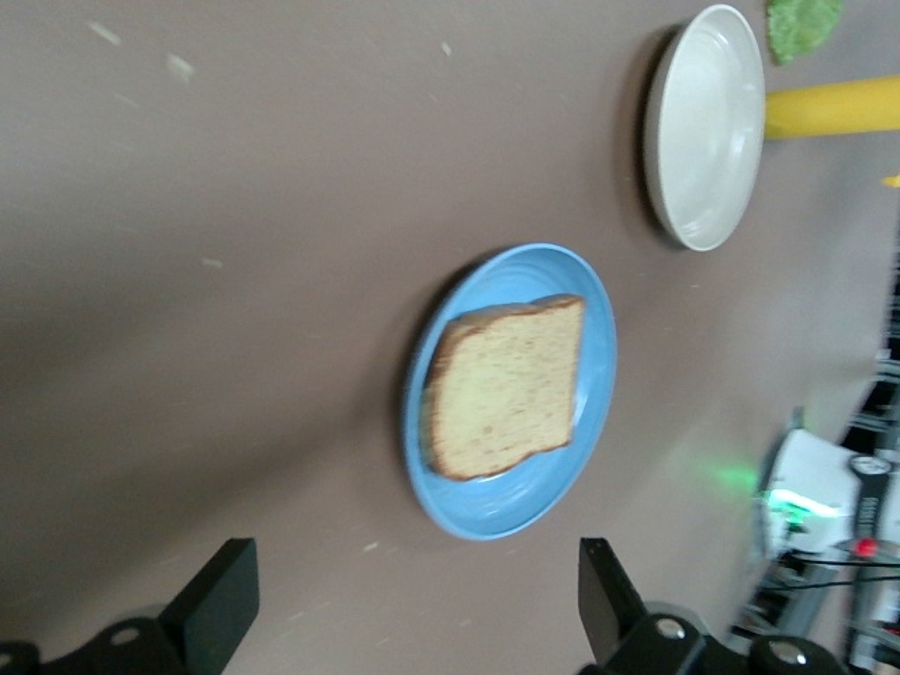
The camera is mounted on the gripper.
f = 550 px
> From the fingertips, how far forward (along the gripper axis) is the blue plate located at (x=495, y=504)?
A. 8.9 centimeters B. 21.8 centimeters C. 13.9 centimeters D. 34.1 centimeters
B
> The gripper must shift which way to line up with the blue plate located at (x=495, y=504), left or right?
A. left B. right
B
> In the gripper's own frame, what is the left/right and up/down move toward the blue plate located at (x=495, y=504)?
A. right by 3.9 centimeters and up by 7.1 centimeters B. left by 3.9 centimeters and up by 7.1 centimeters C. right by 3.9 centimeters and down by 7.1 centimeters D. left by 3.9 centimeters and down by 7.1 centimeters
C
